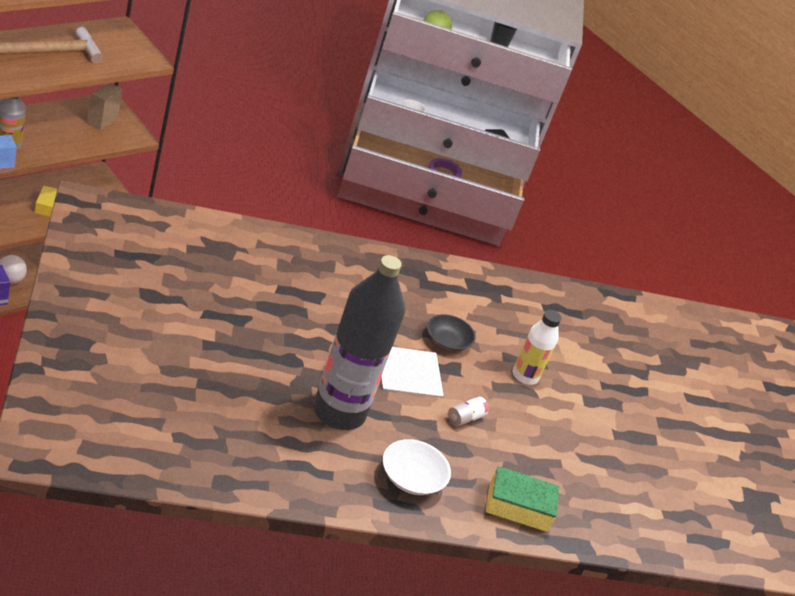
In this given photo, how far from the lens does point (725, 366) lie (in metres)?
2.54

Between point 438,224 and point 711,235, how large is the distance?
1.01 meters

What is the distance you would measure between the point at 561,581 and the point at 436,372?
1.09 m

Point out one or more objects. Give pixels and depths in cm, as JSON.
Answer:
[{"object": "tile", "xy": [412, 372], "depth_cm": 228.3}, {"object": "bowl", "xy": [450, 332], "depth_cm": 239.1}]

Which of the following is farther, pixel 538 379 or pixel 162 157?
pixel 162 157

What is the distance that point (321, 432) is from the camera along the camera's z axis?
2127 mm

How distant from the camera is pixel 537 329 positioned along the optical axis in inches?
90.14

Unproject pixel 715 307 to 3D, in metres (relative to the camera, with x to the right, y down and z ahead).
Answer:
(0.622, 0.019, 2.676)

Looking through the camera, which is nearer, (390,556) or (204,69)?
(390,556)

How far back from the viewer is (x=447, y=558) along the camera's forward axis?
3158 millimetres

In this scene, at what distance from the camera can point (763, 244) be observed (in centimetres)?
457.5

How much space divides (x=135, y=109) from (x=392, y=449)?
2362 millimetres

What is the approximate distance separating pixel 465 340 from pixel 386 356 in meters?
0.34

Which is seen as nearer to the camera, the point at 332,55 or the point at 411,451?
the point at 411,451

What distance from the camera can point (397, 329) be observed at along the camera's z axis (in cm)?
203.4

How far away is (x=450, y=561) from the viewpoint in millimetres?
3153

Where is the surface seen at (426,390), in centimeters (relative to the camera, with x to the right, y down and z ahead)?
(4.7, 15.3, 225.9)

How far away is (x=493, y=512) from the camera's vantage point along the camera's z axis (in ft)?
6.85
